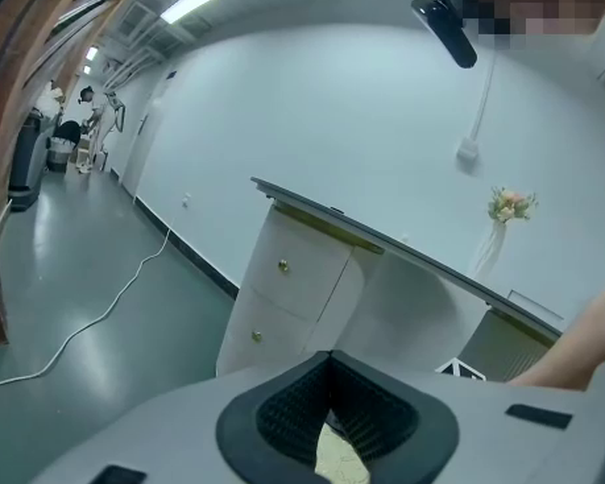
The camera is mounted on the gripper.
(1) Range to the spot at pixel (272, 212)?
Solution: About 54.6 centimetres.
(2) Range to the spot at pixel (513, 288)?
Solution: About 59.6 centimetres.
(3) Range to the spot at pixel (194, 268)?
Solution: About 144.6 centimetres.
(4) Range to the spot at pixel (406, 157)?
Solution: About 85.3 centimetres.
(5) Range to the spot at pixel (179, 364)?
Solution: About 67.9 centimetres.
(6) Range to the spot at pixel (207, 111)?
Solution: About 155.9 centimetres.
